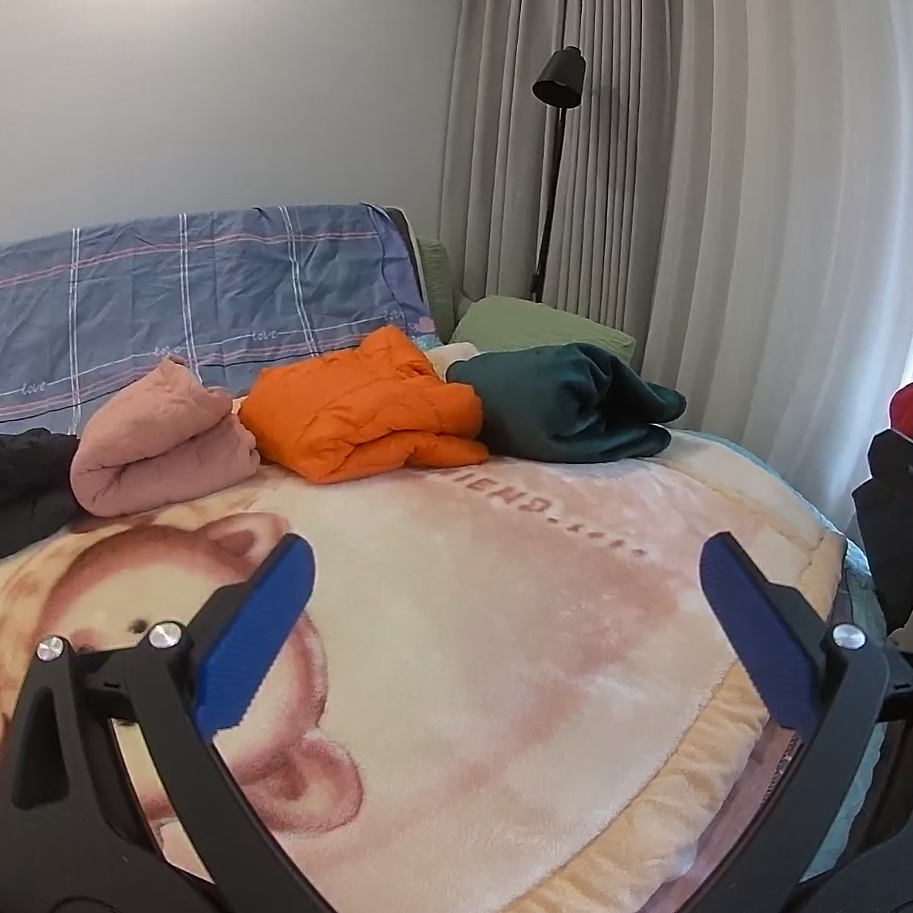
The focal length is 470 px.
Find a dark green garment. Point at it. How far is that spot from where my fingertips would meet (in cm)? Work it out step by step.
Where the fingertips would meet: at (505, 524), depth ≈ 13.1 cm
Dark green garment: at (566, 406), depth ≈ 52.8 cm
Ahead = object depth - fingertip depth = 52.8 - 13.1 = 39.7 cm
Right of the fingertips ≈ 6.8 cm
Down from the fingertips ≈ -2.9 cm
Distance = √(ahead² + right² + down²) = √(39.7² + 6.8² + (-2.9)²) = 40.4 cm
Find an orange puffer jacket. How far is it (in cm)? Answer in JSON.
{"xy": [358, 414], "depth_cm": 49.4}
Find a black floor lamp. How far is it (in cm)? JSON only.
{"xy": [559, 82], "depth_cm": 93.2}
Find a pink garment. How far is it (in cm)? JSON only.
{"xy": [157, 444], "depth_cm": 40.3}
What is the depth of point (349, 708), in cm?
24.9
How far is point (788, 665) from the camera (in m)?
0.066
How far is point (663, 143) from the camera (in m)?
0.971
